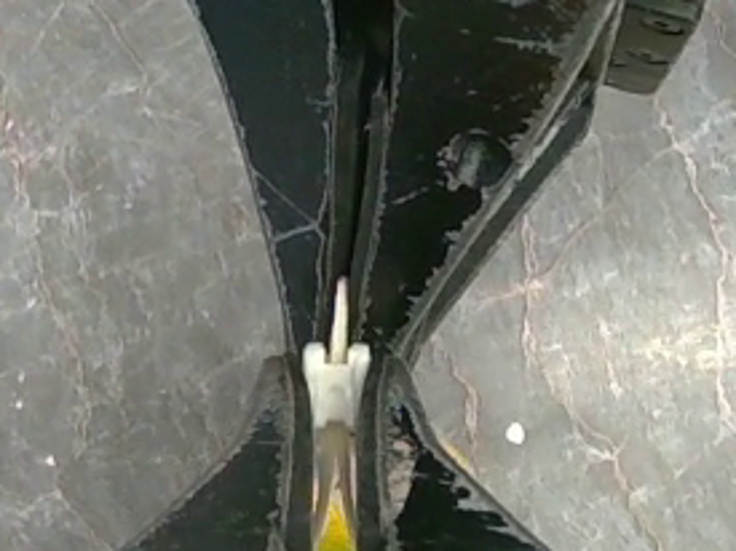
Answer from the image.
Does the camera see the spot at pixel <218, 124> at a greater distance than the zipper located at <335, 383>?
Yes
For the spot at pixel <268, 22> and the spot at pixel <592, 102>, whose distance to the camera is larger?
The spot at pixel <592, 102>
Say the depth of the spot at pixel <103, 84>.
0.441m
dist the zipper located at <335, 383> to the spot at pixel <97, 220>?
0.316m
